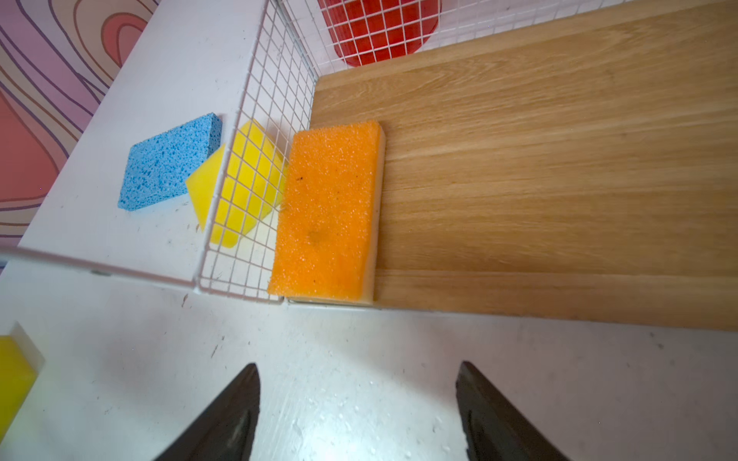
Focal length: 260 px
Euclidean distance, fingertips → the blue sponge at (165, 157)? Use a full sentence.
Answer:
The distance from the fingertips to the blue sponge at (165, 157) is 0.297m.
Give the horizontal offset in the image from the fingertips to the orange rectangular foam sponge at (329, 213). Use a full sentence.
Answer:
To line the gripper up with the orange rectangular foam sponge at (329, 213), it needs to move 0.015m to the left.
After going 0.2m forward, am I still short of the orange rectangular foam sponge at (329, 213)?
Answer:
Nope.
